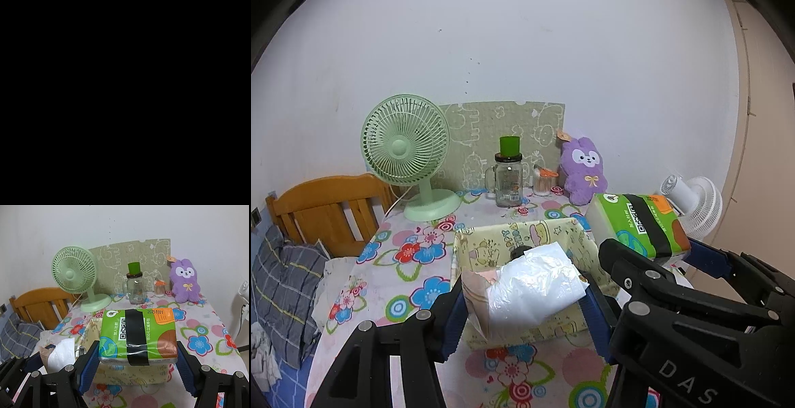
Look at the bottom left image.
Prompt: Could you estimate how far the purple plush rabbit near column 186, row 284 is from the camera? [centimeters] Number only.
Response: 49

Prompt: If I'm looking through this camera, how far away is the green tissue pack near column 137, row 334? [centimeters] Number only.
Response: 11

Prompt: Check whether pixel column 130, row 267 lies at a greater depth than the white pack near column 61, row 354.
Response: yes

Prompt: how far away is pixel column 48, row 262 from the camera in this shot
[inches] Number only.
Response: 27

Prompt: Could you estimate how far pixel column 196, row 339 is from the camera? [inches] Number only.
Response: 13

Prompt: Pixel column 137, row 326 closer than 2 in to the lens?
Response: no

